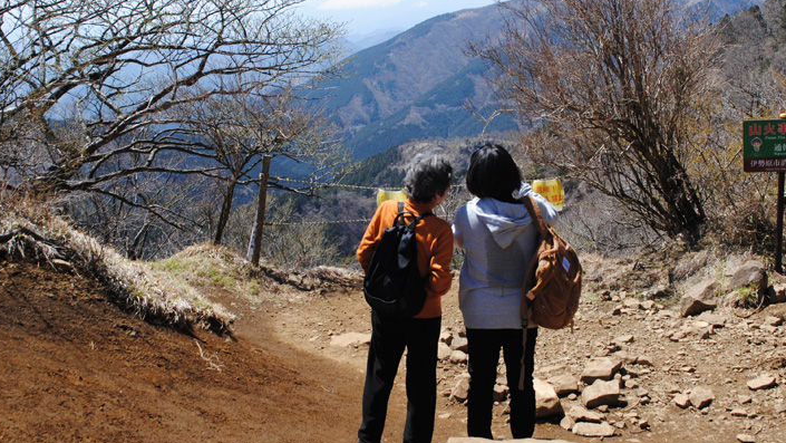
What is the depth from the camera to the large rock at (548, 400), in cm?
410.9
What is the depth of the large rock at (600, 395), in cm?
425.0
